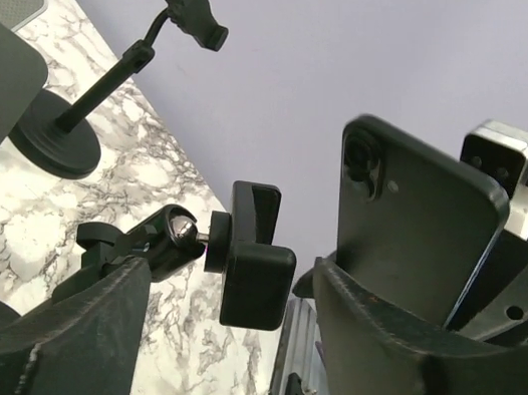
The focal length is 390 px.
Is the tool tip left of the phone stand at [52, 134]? nope
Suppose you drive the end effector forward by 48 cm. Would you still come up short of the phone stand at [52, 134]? nope
